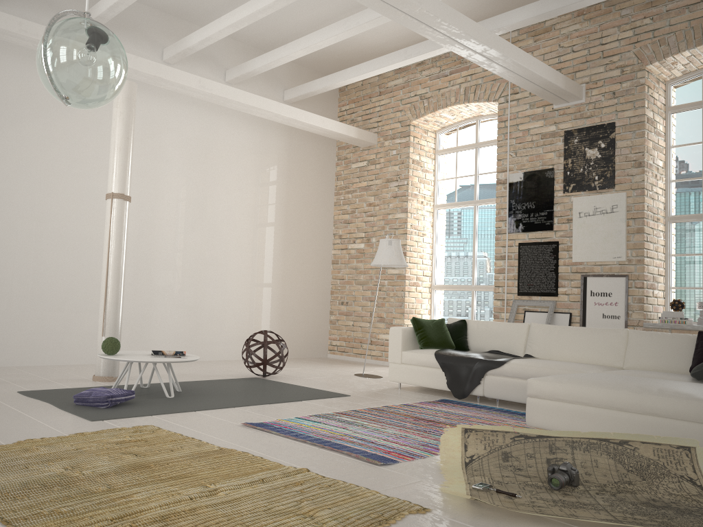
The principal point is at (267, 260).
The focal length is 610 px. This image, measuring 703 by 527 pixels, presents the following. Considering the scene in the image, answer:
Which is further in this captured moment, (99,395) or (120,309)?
(120,309)

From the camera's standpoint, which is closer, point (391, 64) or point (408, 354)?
point (408, 354)

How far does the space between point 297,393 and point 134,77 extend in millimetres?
4231

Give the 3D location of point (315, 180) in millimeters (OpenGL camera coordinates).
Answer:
(806, 1339, -10209)

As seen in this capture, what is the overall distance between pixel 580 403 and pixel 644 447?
2.61ft

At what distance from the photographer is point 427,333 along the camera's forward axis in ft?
21.7

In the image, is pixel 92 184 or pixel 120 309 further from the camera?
pixel 92 184

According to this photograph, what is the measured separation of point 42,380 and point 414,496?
4.29 metres

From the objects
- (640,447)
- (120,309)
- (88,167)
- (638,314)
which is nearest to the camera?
(640,447)

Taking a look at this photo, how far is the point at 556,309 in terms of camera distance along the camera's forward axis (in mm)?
7454

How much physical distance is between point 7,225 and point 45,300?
0.98 meters

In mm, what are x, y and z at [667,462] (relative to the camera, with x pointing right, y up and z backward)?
(2138, -1078, -3268)

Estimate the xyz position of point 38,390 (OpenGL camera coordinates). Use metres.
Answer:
(-1.99, -1.14, -5.33)

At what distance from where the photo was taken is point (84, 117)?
763 cm

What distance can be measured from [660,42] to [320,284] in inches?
222

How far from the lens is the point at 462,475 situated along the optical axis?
3.25m

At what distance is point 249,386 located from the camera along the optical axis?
20.4 ft

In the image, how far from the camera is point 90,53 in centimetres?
326

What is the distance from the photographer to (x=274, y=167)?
31.6 ft

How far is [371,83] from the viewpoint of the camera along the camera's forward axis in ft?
33.0

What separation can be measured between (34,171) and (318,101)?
5016 mm

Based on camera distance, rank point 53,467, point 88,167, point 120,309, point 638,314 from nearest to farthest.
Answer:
point 53,467 < point 120,309 < point 638,314 < point 88,167

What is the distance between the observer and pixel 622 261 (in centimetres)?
692
